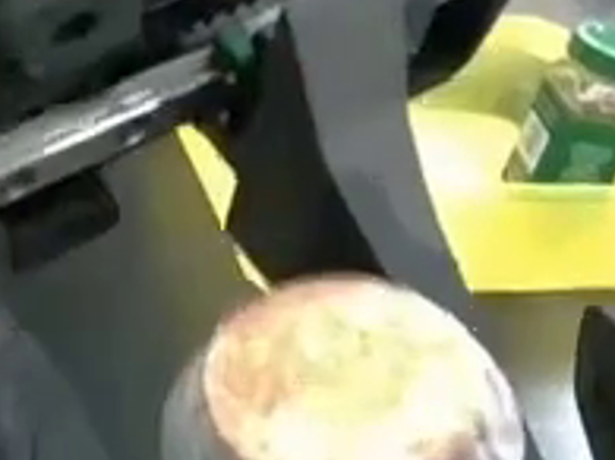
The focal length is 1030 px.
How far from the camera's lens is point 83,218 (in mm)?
181

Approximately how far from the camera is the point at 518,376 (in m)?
0.461

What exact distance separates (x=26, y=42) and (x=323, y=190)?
0.046 m

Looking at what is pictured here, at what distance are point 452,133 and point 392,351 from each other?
531 millimetres

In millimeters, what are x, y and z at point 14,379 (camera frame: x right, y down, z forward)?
(-34, 17, 117)

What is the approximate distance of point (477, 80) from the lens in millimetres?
651

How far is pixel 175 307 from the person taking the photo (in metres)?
0.434

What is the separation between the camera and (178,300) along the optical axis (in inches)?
17.20

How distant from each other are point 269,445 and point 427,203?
0.055m

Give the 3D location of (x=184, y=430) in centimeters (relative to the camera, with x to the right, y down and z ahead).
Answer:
(-1.3, 2.1, 11.0)

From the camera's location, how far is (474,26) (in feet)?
0.657

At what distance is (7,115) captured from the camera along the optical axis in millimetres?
149

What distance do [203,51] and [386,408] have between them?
0.078m

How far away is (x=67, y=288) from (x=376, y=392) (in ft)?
1.093

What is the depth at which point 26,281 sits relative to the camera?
41.9cm

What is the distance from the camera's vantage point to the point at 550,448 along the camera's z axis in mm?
427

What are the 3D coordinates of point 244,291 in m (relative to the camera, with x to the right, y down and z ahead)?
(-0.029, 0.027, 0.455)
